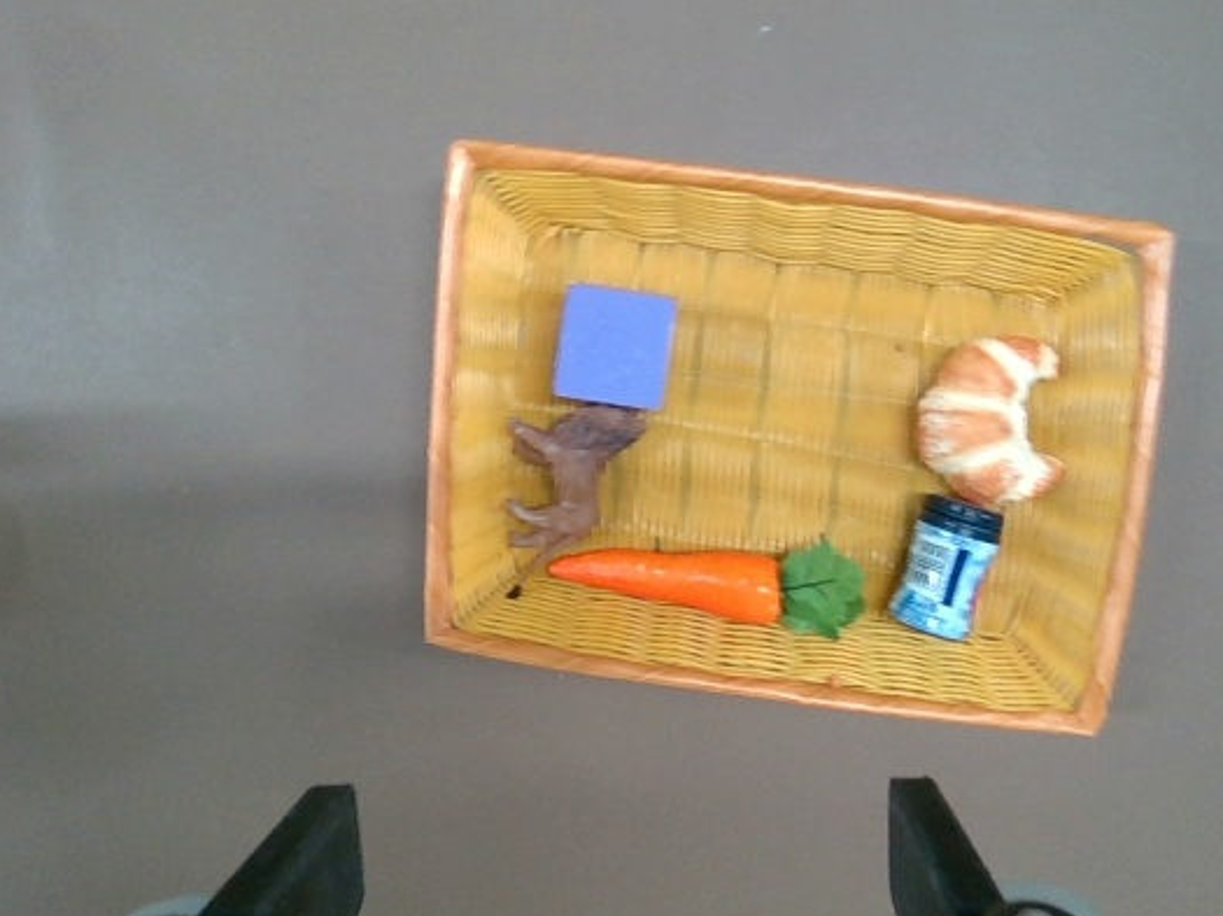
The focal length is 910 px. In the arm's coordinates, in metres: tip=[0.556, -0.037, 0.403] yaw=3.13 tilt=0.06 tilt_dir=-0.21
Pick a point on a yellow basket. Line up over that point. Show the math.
Yellow basket: pixel (825, 297)
Spot straight below the gripper: (704, 494)
Offset right in the picture ≈ 0.075 m
Offset up in the picture ≈ 0.120 m
Picture right, in the arm's axes = (cos(yaw), sin(yaw)) = (cos(3.13), sin(3.13)) = (-1.000, 0.012)
Picture up, in the arm's axes = (-sin(yaw), cos(yaw)) = (-0.012, -1.000)
Move = offset right × picture right + offset up × picture up = 0.075 × (-1.000, 0.012) + 0.120 × (-0.012, -1.000) = (-0.076, -0.119) m
New position = tip + move = (0.556, -0.037) + (-0.076, -0.119) = (0.480, -0.156) m
Distance to move = √((-0.076)² + (-0.119)²) = 0.141 m
Lined up before the move (within 0.02 m)? 0.141 ≥ 0.02, so no
